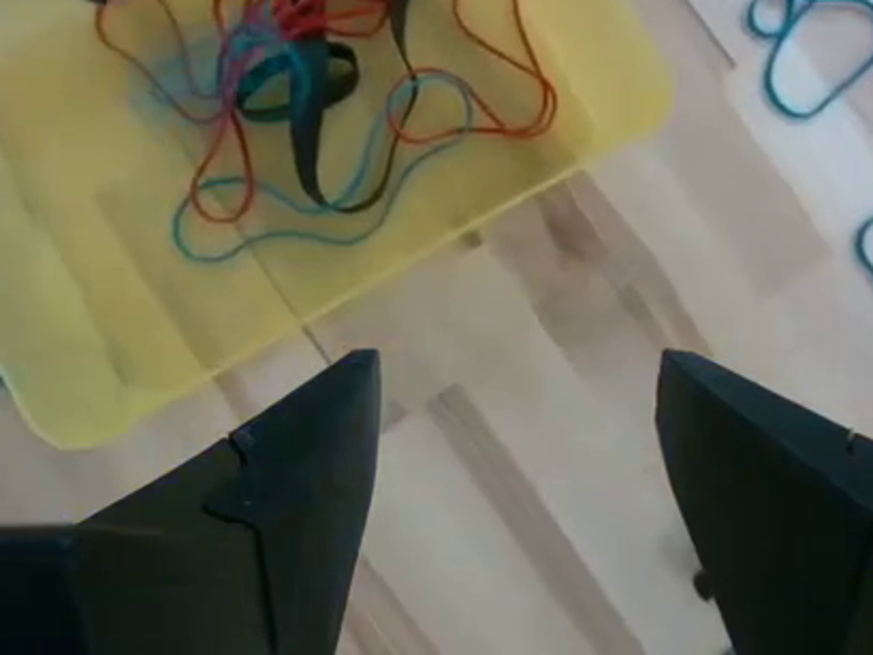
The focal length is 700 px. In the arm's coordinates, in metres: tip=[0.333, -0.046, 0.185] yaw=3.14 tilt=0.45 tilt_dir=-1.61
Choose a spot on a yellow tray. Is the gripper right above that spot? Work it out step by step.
Yellow tray: pixel (39, 163)
Going straight down, the gripper lands at: (482, 355)
Error right in the picture ≈ -0.191 m
Error up in the picture ≈ 0.082 m
Picture right, in the arm's axes = (cos(yaw), sin(yaw)) = (cos(3.14), sin(3.14)) = (-1.000, 0.002)
Picture up, in the arm's axes = (-sin(yaw), cos(yaw)) = (-0.002, -1.000)
Move = error right * picture right + error up * picture up = -0.191 * (-1.000, 0.002) + 0.082 * (-0.002, -1.000) = (0.191, -0.082) m
Target = tip + move = (0.333, -0.046) + (0.191, -0.082) = (0.524, -0.128) m
Length of the move = sqrt(0.191^2 + (-0.082)^2) = 0.208 m
Lined up (within 0.02 m)? 0.208 >= 0.02, so no
